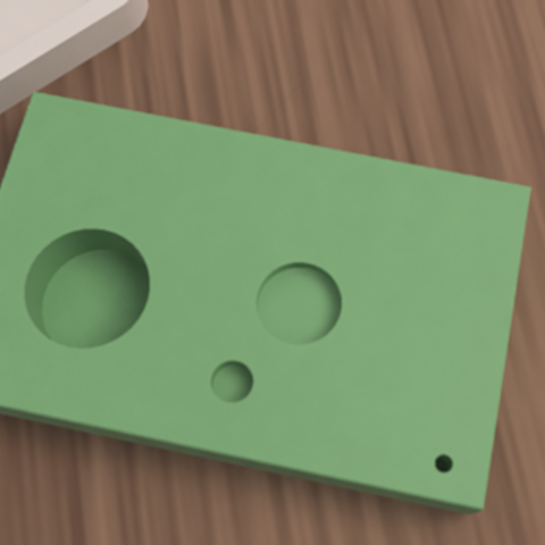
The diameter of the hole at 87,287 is 3 cm.
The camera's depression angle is 72 degrees.
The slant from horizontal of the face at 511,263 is 1 degree.
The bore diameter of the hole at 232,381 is 1 cm.
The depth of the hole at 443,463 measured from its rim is 1 cm.
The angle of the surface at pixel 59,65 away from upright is 0 degrees.
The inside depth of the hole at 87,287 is 2 cm.
